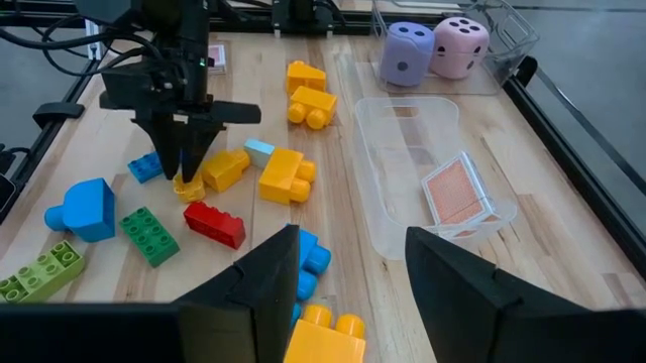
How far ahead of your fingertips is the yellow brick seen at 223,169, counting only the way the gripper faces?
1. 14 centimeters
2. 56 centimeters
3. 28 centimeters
3.
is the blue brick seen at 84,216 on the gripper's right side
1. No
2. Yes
1.
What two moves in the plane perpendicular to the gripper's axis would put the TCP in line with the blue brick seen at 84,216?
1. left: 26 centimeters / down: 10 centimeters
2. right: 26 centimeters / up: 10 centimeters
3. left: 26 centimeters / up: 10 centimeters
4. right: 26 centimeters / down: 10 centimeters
1.
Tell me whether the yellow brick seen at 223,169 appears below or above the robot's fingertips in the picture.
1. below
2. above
2.
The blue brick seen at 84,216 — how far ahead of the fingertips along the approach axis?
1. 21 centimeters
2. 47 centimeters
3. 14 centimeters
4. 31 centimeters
1.
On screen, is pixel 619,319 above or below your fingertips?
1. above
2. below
2.
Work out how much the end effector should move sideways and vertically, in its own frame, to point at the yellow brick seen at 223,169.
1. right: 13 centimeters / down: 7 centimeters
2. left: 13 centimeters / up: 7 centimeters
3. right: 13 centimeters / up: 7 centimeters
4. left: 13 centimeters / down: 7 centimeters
4.
